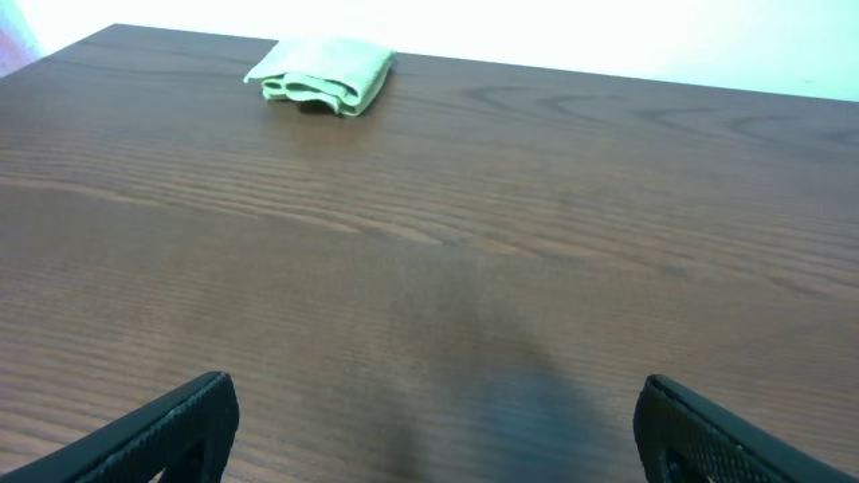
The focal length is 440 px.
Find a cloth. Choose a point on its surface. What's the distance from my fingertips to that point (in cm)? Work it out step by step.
Where the fingertips would meet: at (428, 396), depth ≈ 9.5 cm
Cloth: at (329, 71), depth ≈ 43.7 cm
Forward = object depth − fingertip depth = 43.7 − 9.5 = 34.2 cm
Right of the fingertips ≈ -10.3 cm
Down from the fingertips ≈ -20.5 cm
Distance = √(forward² + right² + down²) = √(34.2² + (-10.3)² + (-20.5)²) = 41.2 cm
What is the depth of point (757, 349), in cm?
27.0
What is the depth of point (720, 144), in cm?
44.7
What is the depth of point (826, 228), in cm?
35.9
